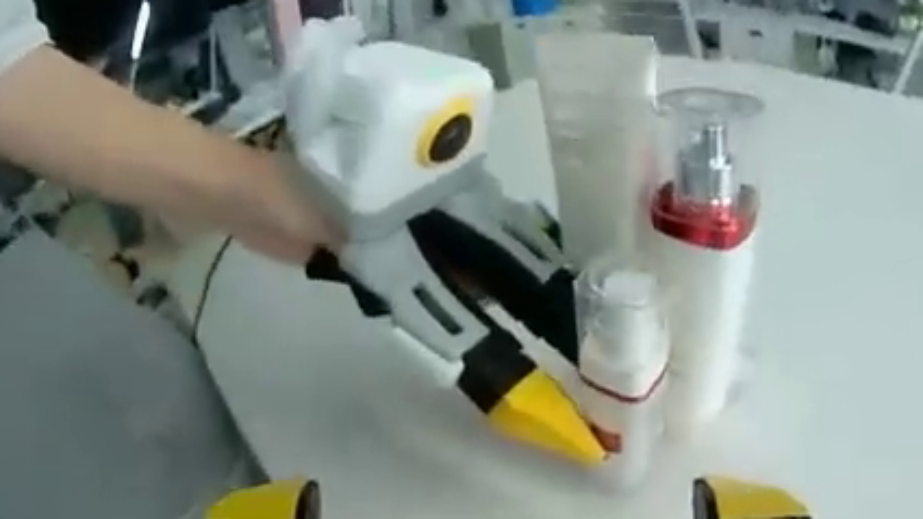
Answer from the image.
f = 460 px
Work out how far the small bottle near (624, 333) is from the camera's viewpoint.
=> 14.4 centimetres.
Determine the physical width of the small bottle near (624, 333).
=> 3.0 centimetres.
